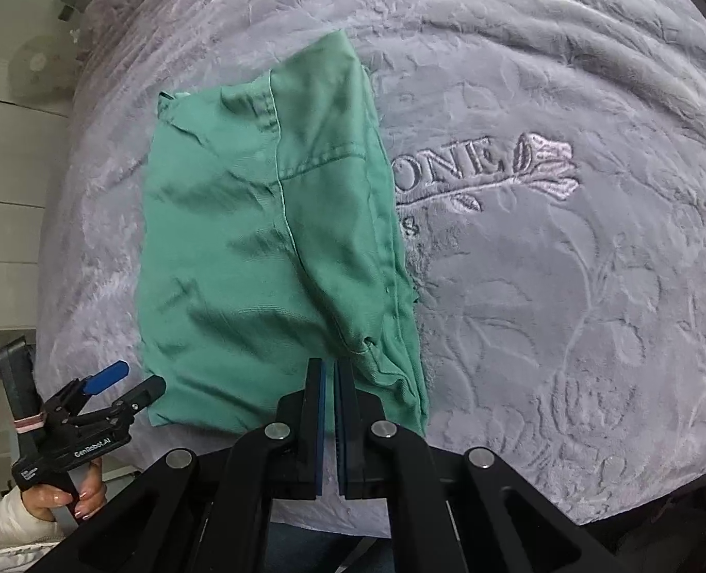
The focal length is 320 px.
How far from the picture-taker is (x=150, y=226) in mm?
251

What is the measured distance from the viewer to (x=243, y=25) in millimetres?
287

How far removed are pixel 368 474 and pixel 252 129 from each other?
0.244 metres

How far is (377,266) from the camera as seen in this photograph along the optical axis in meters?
0.154

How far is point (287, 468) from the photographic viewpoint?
69mm

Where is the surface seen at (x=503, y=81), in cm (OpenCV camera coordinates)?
(10.8, -14.2, 17.1)

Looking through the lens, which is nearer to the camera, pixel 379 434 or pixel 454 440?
pixel 379 434

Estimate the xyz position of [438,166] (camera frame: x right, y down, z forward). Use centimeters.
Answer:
(5.6, -7.7, 19.0)

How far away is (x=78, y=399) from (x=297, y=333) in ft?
0.861

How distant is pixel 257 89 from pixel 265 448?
0.252 metres

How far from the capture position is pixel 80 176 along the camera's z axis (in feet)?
1.599

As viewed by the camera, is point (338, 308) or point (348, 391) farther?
point (338, 308)

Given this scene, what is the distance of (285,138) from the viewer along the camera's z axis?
0.201 metres

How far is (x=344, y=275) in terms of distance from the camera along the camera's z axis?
15.6cm

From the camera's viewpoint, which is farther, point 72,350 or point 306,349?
point 72,350

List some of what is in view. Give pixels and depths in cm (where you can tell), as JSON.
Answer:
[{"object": "fan", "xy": [38, 65]}, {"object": "garment", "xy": [251, 256], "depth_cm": 19.9}, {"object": "rose", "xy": [552, 165], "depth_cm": 15.6}]

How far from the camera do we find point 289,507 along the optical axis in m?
0.206

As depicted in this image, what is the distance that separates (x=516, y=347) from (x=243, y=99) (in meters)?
0.266
